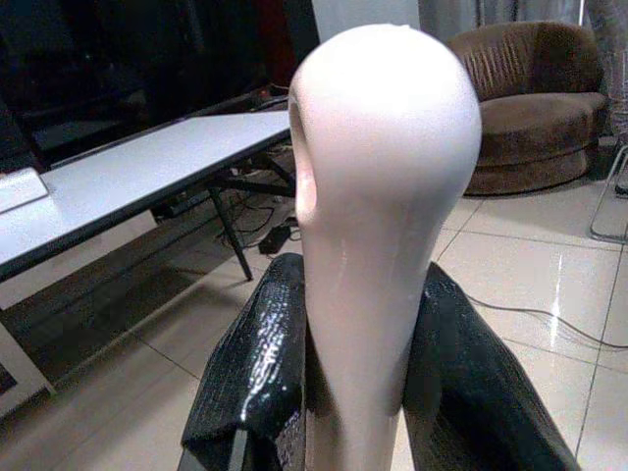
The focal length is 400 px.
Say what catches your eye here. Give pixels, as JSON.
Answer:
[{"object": "handle", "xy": [382, 207]}]

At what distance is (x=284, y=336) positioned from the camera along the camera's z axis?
60 millimetres

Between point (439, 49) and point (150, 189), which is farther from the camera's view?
point (150, 189)

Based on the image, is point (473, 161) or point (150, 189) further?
point (150, 189)

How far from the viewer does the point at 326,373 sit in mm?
71

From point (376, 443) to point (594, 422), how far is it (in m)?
1.040

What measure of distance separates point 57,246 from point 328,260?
2.493 feet

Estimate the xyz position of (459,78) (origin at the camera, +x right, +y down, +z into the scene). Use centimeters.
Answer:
(2.3, -2.5, 6.3)

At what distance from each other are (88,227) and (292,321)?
756mm

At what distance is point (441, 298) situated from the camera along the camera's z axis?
0.235ft

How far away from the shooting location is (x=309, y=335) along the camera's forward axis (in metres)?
0.070

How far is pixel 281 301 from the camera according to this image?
0.066 meters

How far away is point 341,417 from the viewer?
0.249 feet

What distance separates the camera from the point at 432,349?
6.3cm

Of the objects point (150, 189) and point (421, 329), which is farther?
point (150, 189)

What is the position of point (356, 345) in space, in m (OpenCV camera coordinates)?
(0.006, 0.018, 0.066)

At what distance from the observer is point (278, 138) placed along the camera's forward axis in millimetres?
924
